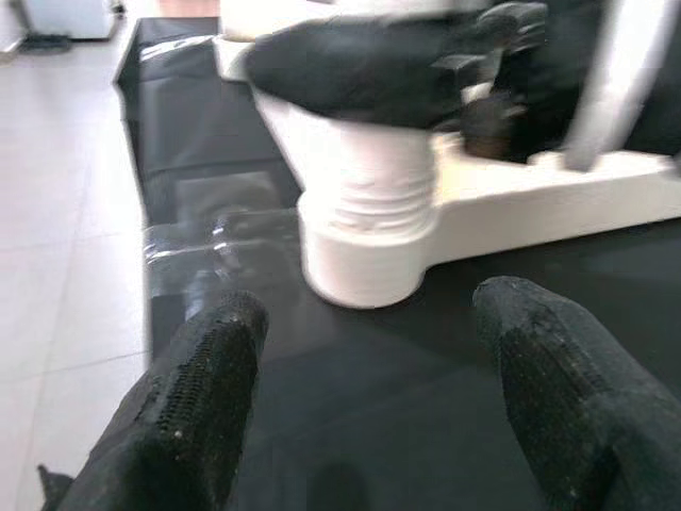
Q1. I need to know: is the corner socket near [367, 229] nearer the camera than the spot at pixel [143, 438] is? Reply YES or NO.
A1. NO

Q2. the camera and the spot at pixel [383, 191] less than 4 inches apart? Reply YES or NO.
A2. NO

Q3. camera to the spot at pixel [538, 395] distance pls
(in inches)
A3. 2.8 inches

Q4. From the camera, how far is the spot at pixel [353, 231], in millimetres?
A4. 184 millimetres

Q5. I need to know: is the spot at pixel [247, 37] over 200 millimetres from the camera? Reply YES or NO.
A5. YES

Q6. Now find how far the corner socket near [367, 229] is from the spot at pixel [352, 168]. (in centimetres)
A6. 2.8 centimetres

